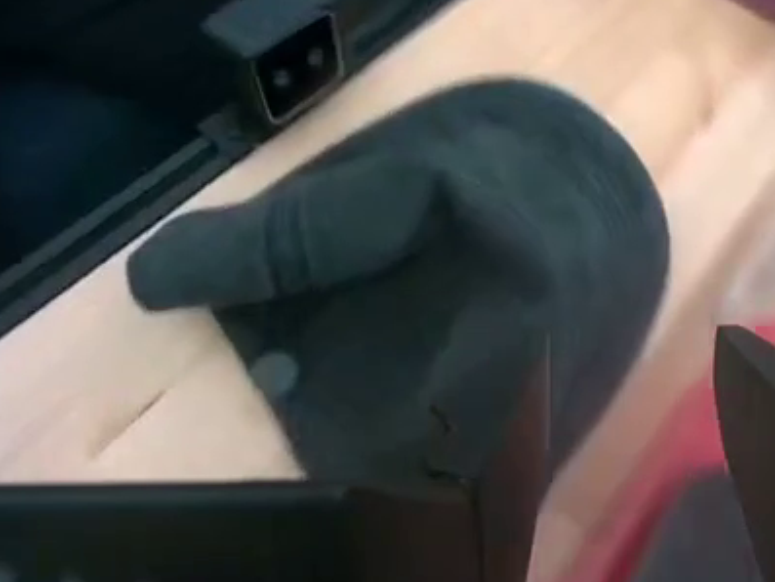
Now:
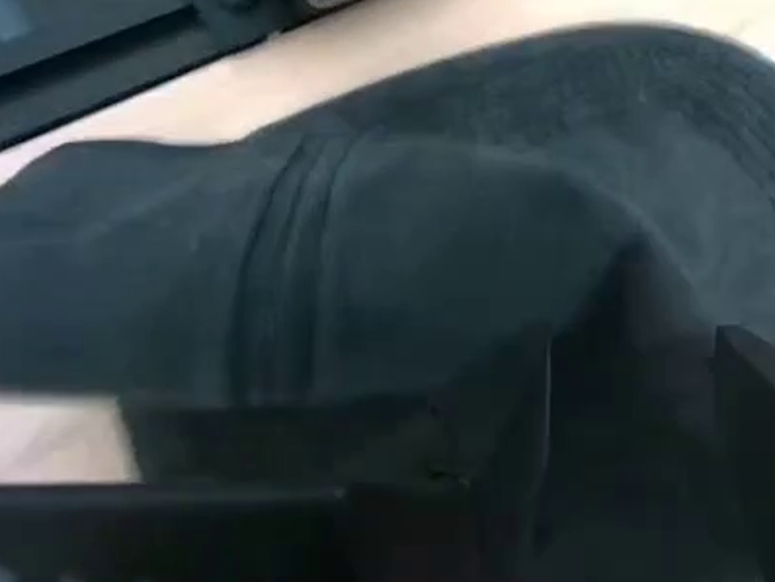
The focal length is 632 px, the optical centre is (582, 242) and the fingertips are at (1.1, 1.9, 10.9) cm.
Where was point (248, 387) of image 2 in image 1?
[283, 287]
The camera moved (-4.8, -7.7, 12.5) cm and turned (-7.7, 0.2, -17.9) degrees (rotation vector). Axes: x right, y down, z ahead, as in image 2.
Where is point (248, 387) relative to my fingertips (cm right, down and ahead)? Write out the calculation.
Same point in image 1: (283, 287)
Lens distortion: small
Without the rotation = (283, 287) rotated by (7.7, -0.2, 17.9) degrees = (291, 108)
Shift in y = 108 - 387 = -279 px
Pixels from centre = 108 - 242 = -134 px
Depth = (focal length * move down - pixels from centre * move ahead) / shift = (632 * (-7.7) - (-134) * 12.5) / (-279) = (-4866.4 - (-1675)) / (-279) = -3191.4 / (-279) = 11.4 cm
Right of the camera = (x - centre x) * depth / focal length = (248 - 582) * 11.4 / 632 = -6.0 cm
Down from the camera = (y - centre y) * depth / focal length = (387 - 242) * 11.4 / 632 = 2.6 cm
Offset = (right, down, depth) - fingertips = (-6.0, 2.6, 11.4) - (1.1, 1.9, 10.9) = (-7.1, 0.7, 0.5) cm
Between the fingers? no
